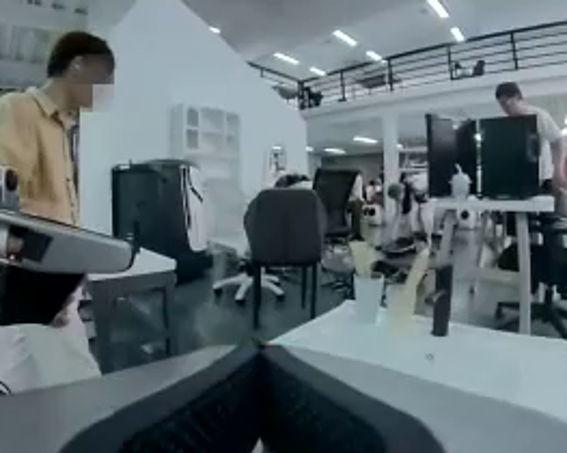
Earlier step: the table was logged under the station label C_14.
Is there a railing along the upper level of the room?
Yes, a dark railing runs along the upper level.
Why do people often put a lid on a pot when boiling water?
A lid traps heat, so the water boils faster.
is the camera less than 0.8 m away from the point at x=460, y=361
Yes
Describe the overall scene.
This is a large, bright indoor workspace with white tables, dark chairs and monitors. One person in a yellowish shirt stands at the left, and another in a light top is behind the monitors at the right. Dark gripper parts fill the bottom edge of the view.
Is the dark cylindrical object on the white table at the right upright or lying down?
It is standing upright.
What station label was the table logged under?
C_14
